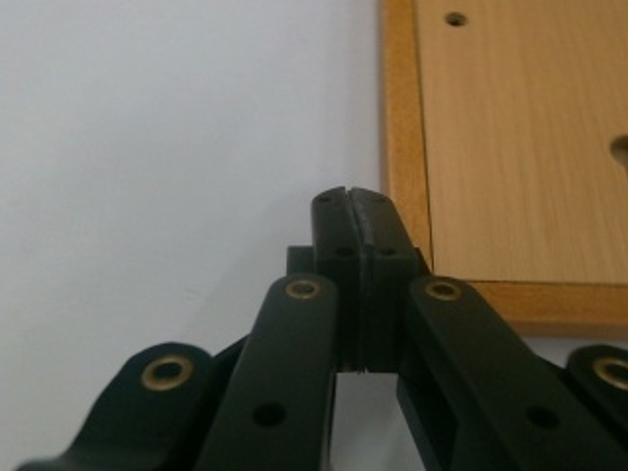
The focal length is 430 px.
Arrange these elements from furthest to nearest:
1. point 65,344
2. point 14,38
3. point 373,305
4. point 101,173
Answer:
point 14,38 > point 101,173 > point 65,344 > point 373,305

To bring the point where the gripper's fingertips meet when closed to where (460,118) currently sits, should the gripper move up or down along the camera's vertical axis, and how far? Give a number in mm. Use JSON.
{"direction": "up", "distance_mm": 29}

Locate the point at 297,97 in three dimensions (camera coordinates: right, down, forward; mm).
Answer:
(-6, -46, 142)

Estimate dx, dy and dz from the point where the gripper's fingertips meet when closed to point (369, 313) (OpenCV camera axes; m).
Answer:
(0.004, 0.019, -0.026)

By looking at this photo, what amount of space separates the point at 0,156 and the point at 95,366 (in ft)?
0.257

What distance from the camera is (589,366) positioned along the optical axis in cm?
6.0

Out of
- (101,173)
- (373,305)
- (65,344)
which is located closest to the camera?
(373,305)

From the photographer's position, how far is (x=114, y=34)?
0.510 ft

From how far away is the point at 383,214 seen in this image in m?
0.095

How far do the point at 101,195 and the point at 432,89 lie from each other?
0.105 m

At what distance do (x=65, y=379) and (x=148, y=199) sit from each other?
5.3cm

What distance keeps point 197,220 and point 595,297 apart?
0.105 meters

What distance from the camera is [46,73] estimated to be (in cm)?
14.9

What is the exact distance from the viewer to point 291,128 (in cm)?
13.7

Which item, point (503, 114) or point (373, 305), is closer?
point (373, 305)

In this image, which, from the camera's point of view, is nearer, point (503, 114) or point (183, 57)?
point (503, 114)

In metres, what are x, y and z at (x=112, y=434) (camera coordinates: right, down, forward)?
(-0.024, 0.024, 0.051)

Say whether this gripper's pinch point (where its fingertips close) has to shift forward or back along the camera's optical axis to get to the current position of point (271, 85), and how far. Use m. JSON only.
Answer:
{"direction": "forward", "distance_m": 0.037}

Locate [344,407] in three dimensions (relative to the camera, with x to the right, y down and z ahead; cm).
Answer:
(0.7, 4.2, 10.3)

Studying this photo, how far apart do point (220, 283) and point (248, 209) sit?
24 millimetres

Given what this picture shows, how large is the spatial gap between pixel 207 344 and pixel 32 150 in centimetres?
8.8

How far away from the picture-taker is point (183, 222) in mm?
125

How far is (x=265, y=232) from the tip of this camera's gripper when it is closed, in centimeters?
2.6

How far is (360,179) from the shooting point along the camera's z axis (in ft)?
0.415

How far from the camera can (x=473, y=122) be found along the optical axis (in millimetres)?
120

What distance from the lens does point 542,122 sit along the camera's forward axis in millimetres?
120
